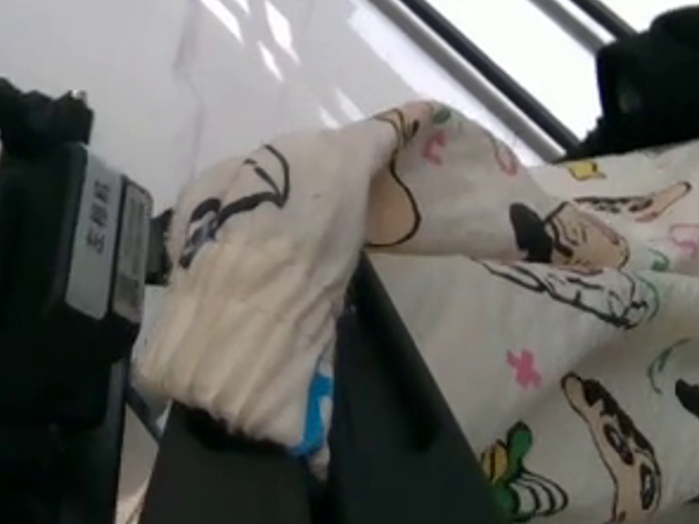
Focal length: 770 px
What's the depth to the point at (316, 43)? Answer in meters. 0.915 m
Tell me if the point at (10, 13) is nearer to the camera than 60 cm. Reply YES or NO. NO
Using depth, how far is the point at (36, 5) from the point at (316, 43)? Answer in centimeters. 35.5 cm
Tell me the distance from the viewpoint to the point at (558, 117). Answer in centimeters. 90.9 cm
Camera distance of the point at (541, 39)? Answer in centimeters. 93.6 cm
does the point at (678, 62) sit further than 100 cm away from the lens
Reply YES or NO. NO
